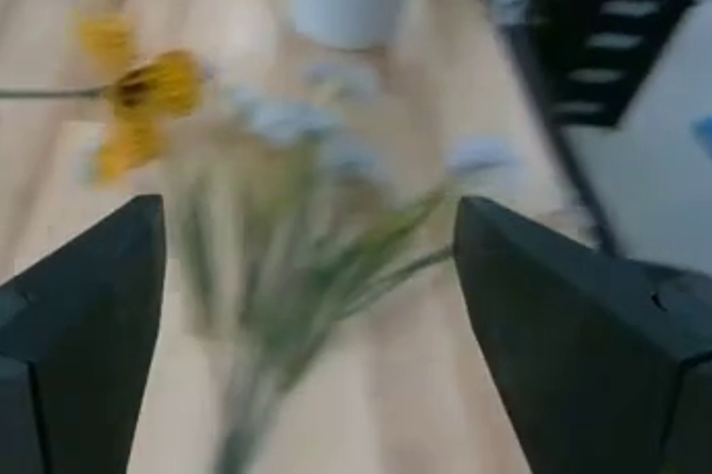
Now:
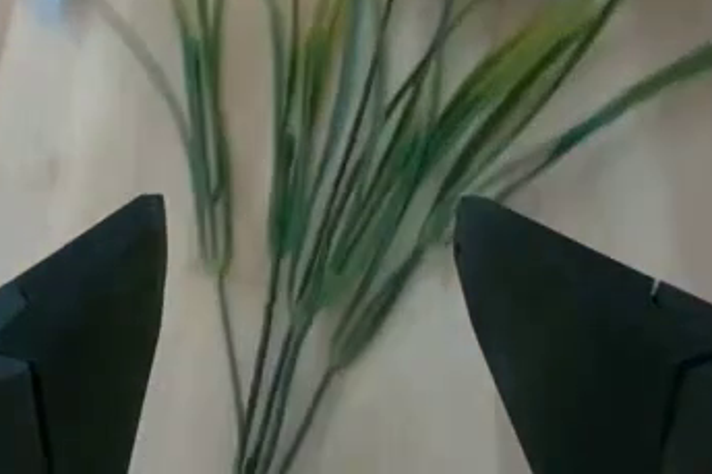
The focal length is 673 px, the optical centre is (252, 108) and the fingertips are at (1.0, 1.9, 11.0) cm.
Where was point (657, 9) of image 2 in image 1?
[441, 224]
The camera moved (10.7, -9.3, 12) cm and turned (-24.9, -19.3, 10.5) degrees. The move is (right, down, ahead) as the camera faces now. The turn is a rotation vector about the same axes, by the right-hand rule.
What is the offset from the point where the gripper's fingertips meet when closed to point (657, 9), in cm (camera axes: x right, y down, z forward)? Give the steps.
In image 1: (441, 224)
Lens distortion: small
Corrected for the turn = (441, 224) rotated by (24.9, 19.3, -10.5) degrees = (731, -152)
Parallax in y = -152 − 9 = -161 px
Pixels from centre = -152 − 108 = -260 px
Depth = (focal length × move down − pixels from centre × move ahead) / parallax = (673 × (-9.3) − (-260) × 12) / (-161) = (-6258.9 − (-3120)) / (-161) = -3138.9 / (-161) = 19.5 cm
Right of the camera ≈ 11.9 cm
Down from the camera ≈ -2.9 cm
From the fingertips = (right, down, depth) − fingertips = (11.9, -2.9, 19.5) − (1.0, 1.9, 11.0) = (10.9, -4.8, 8.5) cm
Between the fingers? no
